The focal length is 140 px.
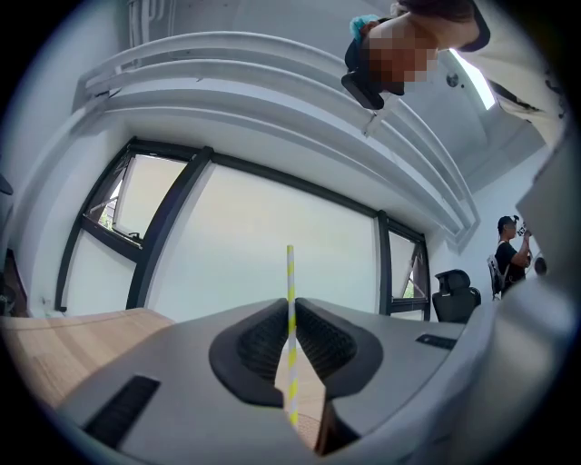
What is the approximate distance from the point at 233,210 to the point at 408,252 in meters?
1.794

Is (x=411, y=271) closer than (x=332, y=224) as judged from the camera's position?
No

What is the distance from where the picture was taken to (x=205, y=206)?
0.791m

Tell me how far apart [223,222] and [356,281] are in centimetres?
99.6

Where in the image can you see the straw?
[290, 272]

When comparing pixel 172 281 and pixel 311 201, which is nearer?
pixel 172 281

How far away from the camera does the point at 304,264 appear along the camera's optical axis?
847mm

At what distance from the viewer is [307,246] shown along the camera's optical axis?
898 mm

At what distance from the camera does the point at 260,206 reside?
903 millimetres

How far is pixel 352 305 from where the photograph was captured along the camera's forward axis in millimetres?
840

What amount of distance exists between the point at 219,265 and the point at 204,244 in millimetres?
150

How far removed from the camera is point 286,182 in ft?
3.317

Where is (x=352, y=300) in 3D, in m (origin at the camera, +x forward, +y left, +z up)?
(0.854, -0.443, -0.496)

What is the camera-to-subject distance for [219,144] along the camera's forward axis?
0.819m

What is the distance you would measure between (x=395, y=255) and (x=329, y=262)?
0.809 meters

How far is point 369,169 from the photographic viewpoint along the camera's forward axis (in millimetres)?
933

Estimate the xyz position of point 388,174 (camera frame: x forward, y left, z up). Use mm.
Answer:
(995, -854, 479)

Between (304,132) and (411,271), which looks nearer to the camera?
(304,132)
